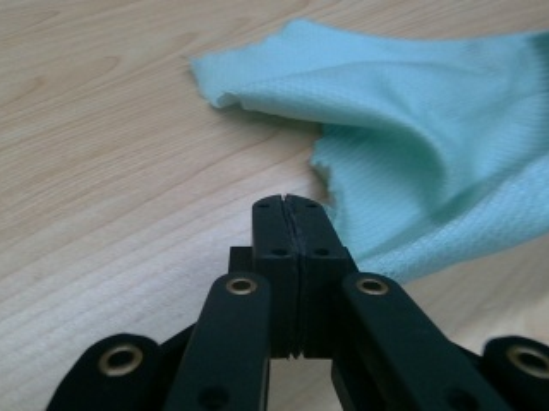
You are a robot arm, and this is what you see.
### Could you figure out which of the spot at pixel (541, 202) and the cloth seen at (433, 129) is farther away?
cloth seen at (433, 129)

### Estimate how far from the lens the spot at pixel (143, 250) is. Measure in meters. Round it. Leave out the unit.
0.15

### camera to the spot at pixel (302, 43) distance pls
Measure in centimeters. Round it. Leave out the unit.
22

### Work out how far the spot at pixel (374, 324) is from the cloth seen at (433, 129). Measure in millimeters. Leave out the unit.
137

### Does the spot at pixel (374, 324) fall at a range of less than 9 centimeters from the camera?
Yes.

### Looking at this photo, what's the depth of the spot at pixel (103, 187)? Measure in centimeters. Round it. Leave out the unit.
16

